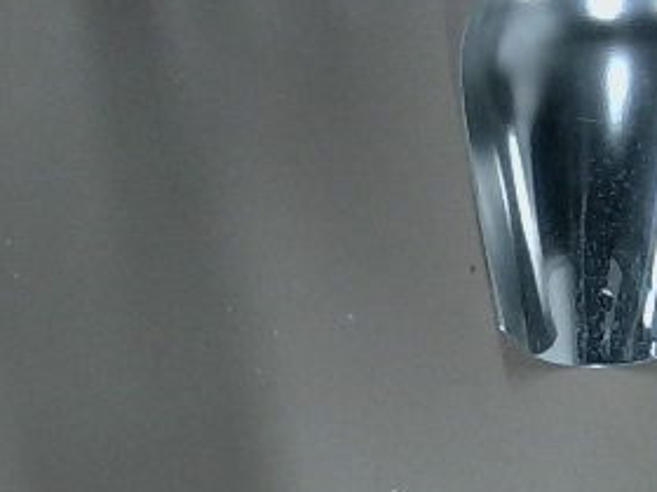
line length the surface at (x=87, y=364) to the surface at (x=170, y=24): 123 mm
camera range to the surface at (x=87, y=364): 386 mm
the surface at (x=280, y=261) range from camera: 383 mm
the surface at (x=526, y=209) z distance from camera: 354 mm
the surface at (x=458, y=242) z-depth: 377 mm
distance camera to the surface at (x=170, y=24): 392 mm
the surface at (x=308, y=333) observed depth: 380 mm
